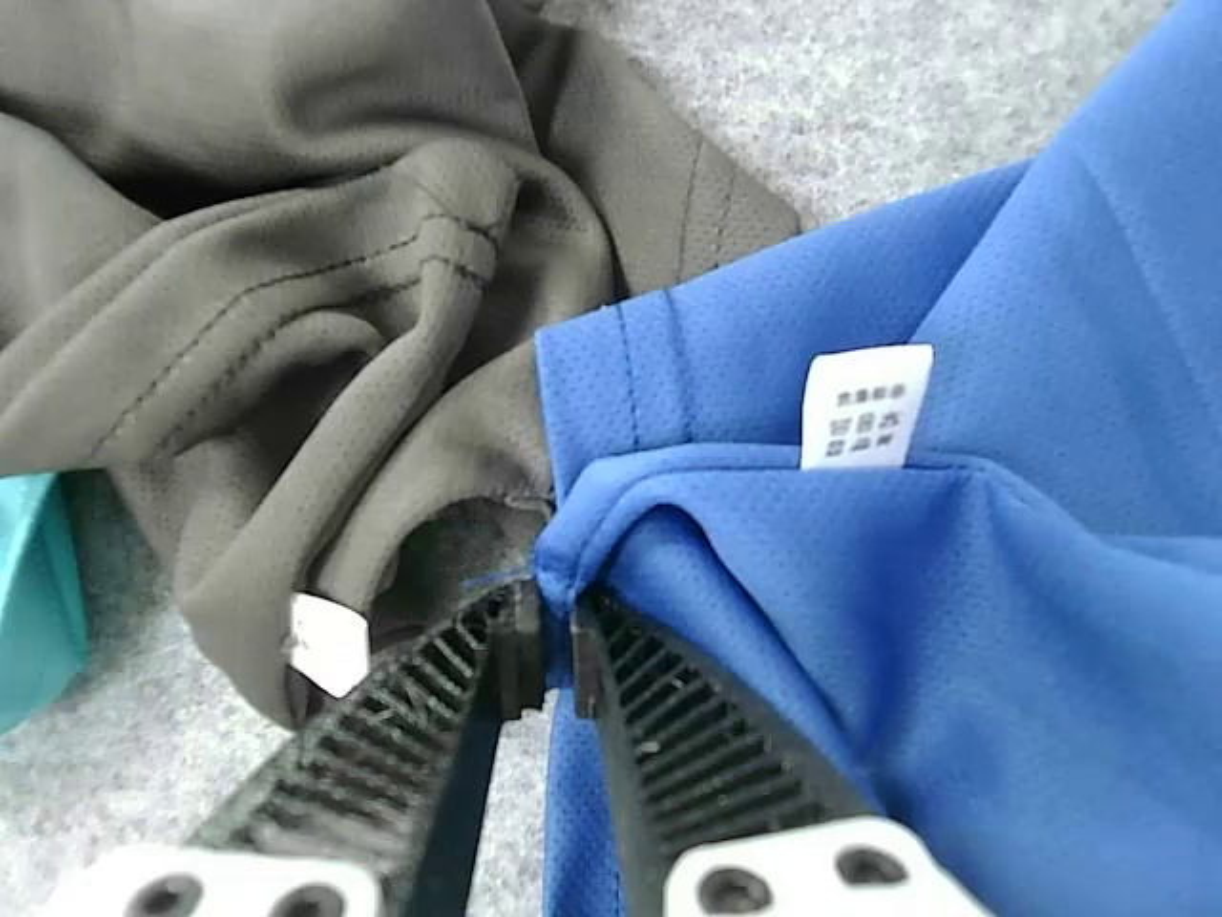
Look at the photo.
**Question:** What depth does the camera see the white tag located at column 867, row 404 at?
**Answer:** 0.095m.

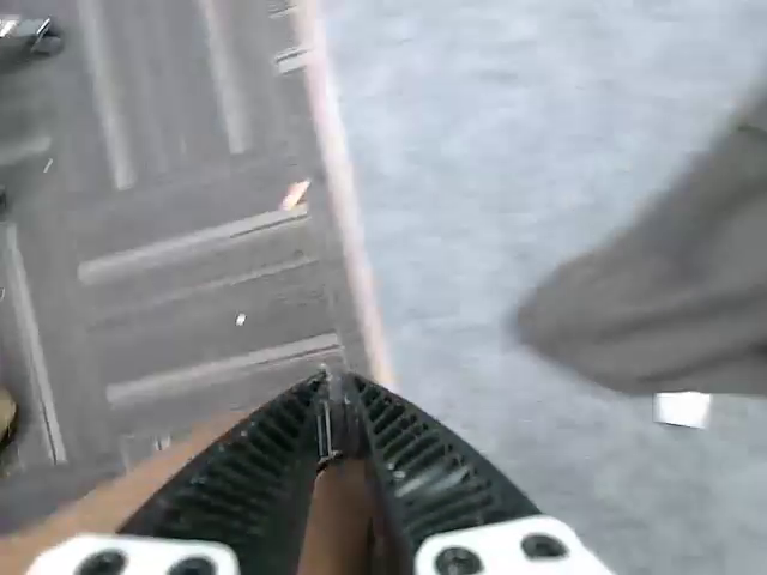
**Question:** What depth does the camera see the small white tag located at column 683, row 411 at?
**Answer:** 0.215m.

